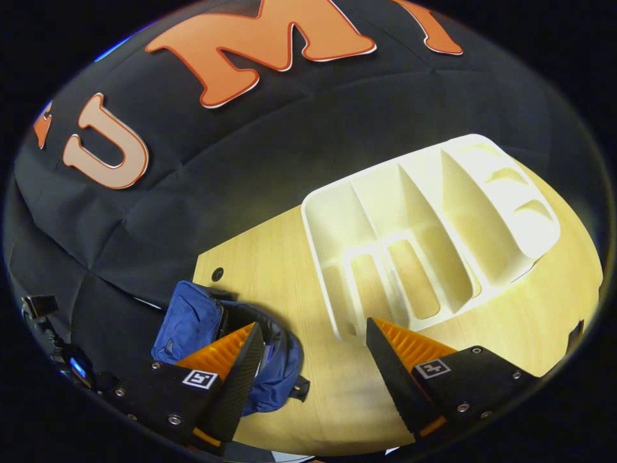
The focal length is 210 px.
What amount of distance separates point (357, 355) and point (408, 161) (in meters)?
0.378

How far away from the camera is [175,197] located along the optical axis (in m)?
0.472

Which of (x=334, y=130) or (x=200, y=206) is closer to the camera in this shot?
(x=334, y=130)

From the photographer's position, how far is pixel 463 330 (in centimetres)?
23.1

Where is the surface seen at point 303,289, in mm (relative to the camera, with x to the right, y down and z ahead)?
(-10, 142, 434)

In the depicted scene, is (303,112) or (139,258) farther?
(139,258)

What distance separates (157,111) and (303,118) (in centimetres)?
30.6

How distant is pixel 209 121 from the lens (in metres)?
0.324

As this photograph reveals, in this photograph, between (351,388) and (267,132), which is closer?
(351,388)

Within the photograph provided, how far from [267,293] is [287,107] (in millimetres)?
467

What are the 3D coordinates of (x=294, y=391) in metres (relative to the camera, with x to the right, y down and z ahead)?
(-0.023, 0.329, 0.269)

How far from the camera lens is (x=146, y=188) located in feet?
1.366

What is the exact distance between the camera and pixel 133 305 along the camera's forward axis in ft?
1.678

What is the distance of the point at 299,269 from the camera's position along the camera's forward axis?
477 mm

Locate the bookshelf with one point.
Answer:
(430, 238)

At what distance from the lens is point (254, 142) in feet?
1.315

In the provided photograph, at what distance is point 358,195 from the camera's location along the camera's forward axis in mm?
316

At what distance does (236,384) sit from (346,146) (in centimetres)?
51.8
